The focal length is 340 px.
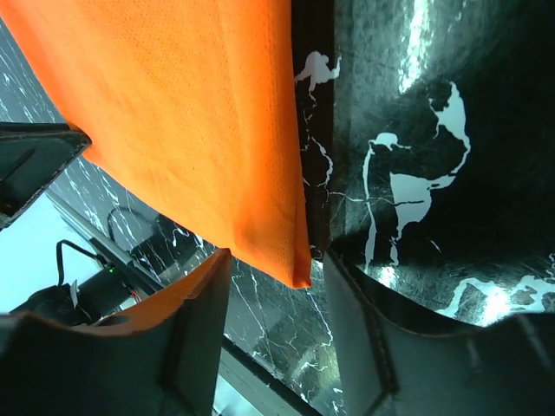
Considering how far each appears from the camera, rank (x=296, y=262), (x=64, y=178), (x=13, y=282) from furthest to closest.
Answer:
(x=13, y=282), (x=64, y=178), (x=296, y=262)

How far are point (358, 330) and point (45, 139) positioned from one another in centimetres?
26.3

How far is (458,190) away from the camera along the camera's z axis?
0.307 ft

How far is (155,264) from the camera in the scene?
38.6cm

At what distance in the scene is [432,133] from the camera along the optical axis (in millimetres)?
89

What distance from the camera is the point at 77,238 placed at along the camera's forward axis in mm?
729

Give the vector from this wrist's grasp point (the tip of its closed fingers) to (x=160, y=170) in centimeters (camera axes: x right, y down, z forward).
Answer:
(-6.2, -4.1, 3.0)

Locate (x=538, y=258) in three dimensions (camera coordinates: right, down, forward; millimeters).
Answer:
(68, 12, 89)

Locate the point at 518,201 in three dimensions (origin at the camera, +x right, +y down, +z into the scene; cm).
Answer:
(5.9, -0.3, 8.4)

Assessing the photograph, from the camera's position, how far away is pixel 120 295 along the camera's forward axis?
52.3cm

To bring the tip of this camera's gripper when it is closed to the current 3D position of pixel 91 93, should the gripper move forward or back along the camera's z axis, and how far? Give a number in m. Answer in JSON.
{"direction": "forward", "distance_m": 0.038}

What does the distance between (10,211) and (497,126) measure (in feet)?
0.984

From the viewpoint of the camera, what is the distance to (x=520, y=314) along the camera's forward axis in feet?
0.114

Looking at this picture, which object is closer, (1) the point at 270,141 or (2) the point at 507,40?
(2) the point at 507,40

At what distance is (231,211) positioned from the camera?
154 mm

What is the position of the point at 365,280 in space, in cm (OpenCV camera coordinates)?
(2.6, 2.1, 10.4)

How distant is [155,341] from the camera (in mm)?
61

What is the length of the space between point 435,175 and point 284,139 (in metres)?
0.047

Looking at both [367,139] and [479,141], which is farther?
[367,139]

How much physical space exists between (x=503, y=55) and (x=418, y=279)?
0.078 metres

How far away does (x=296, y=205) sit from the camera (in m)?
0.127

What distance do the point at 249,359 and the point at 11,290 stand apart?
25.55 inches

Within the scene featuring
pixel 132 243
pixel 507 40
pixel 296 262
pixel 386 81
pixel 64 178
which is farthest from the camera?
pixel 64 178

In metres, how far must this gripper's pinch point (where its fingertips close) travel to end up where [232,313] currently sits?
0.166

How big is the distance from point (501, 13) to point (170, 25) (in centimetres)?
9.7

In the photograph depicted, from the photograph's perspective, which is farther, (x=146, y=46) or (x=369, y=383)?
(x=146, y=46)

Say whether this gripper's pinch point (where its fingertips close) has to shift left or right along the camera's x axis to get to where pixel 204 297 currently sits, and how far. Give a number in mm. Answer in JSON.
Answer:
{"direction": "left", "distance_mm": 20}
